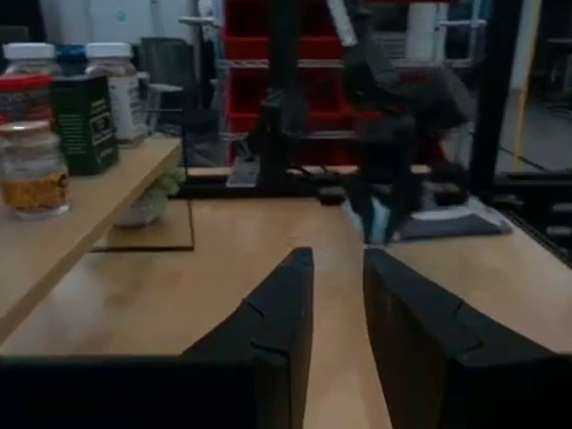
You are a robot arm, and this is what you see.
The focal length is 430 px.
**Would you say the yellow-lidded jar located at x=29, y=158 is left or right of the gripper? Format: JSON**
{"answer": "left"}

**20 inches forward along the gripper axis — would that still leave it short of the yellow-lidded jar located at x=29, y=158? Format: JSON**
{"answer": false}

